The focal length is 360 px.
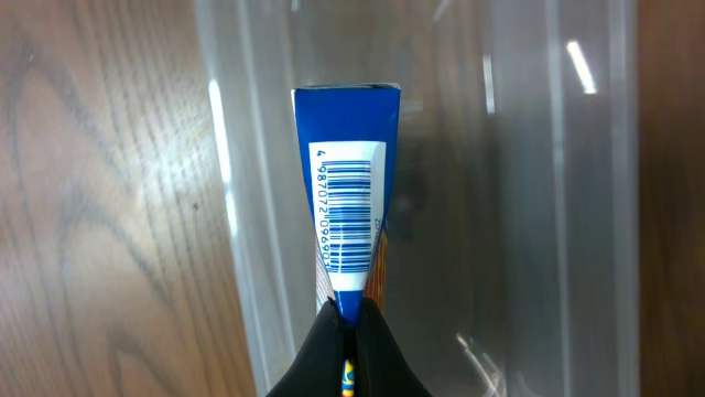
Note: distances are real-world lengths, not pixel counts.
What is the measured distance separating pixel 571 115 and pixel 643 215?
7.5cm

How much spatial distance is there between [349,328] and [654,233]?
223 millimetres

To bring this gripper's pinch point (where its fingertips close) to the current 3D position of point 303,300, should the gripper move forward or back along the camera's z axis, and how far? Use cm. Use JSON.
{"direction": "forward", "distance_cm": 13.7}

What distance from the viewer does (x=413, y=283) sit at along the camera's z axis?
0.738 ft

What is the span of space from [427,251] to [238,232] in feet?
0.393

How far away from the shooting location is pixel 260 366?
24.1cm

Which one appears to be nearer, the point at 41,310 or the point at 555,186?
the point at 555,186

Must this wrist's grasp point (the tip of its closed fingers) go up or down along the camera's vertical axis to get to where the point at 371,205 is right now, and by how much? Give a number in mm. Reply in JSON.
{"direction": "up", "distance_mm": 33}

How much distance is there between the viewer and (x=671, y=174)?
0.205m

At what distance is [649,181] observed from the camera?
207mm

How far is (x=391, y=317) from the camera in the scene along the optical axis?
22.9 cm

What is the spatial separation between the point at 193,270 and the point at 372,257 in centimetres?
18.8

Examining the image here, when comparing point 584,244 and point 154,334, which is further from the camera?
point 154,334

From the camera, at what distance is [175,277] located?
0.772 ft

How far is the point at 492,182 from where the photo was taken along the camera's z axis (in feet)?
0.696

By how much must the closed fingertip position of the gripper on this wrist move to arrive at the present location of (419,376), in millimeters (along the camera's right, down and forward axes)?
(46, 84, 140)

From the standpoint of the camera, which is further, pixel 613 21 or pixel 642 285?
pixel 642 285

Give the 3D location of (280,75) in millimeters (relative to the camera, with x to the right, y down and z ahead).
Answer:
(-41, -72, 211)

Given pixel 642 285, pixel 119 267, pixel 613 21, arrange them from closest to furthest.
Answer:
pixel 613 21 → pixel 642 285 → pixel 119 267

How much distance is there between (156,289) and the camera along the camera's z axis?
23.7cm

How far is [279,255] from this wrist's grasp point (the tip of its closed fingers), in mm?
141

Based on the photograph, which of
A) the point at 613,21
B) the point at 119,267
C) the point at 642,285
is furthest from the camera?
the point at 119,267

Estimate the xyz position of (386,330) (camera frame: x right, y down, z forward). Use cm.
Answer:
(0.8, 2.8, 7.5)

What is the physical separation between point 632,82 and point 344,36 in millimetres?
165

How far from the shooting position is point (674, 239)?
211 millimetres

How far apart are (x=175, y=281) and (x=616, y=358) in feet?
0.947

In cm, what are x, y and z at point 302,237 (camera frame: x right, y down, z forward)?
(-2.9, 2.6, 22.5)
